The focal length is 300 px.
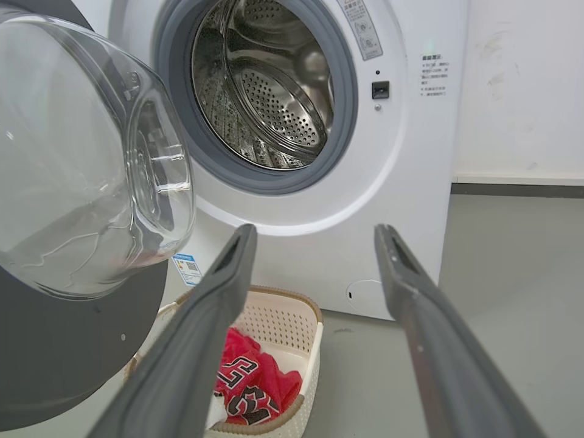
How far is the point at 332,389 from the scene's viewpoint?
0.556 m

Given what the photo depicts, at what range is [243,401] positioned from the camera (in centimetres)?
47.0

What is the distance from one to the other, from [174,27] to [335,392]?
66.6cm

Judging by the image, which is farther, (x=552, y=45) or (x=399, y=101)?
(x=552, y=45)

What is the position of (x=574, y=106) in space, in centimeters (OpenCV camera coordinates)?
(77.4, -31.0, 75.0)

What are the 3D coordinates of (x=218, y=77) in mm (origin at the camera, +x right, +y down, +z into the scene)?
(-201, -383, 817)

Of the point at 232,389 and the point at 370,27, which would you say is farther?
the point at 232,389

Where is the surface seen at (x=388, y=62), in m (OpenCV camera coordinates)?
(0.121, -0.197, 0.367)

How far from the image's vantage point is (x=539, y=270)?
684 millimetres

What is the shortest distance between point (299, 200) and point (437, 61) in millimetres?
297

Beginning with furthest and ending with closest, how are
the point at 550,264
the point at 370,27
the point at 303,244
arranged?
the point at 550,264 → the point at 303,244 → the point at 370,27

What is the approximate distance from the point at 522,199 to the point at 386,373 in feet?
2.489

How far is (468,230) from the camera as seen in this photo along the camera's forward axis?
0.851 m

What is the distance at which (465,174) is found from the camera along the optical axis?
966mm

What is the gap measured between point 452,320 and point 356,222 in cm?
43.4

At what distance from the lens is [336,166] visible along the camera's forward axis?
478 mm

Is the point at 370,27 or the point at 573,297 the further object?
the point at 573,297

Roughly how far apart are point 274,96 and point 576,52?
2.610 feet

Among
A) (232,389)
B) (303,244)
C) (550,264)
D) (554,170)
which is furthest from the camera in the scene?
(554,170)

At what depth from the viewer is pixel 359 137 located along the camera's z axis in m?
0.436

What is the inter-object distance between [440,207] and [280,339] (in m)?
0.410

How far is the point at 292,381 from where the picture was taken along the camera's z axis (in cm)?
54.2

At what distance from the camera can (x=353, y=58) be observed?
0.381 m
